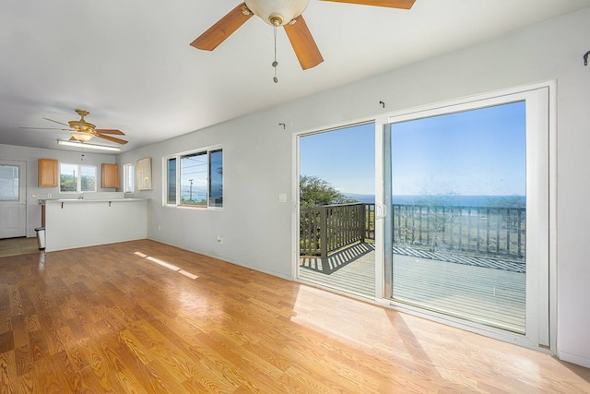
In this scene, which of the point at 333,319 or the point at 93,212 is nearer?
the point at 333,319

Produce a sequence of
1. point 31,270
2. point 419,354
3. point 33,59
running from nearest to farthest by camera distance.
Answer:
point 419,354 → point 33,59 → point 31,270

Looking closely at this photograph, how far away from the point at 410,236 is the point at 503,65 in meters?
1.64

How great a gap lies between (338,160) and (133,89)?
3.49 metres

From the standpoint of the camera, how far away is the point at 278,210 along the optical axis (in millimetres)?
3596

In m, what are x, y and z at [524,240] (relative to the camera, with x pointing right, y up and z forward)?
(1.86, -0.35, 2.03)

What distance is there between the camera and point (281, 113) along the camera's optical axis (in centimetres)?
356

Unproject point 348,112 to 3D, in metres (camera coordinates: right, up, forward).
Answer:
(0.61, 0.98, 2.89)

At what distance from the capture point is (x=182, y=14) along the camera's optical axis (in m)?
1.75

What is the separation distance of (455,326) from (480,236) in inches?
32.7

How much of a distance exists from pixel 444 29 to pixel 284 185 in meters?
2.34

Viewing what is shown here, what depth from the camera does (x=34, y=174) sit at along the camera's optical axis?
21.8 ft

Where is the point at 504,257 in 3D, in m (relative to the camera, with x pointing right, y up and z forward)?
(1.78, -0.52, 2.12)

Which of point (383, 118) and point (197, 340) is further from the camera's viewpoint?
point (383, 118)

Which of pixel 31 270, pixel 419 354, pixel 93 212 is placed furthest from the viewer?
pixel 93 212

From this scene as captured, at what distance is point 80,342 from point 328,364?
1.96 meters

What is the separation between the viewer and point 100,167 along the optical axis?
7691 millimetres

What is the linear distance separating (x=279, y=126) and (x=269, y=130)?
21cm

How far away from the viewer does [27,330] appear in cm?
216

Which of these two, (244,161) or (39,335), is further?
(244,161)

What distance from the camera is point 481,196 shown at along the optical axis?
2209mm

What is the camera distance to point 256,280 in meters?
3.45

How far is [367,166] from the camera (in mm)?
4477
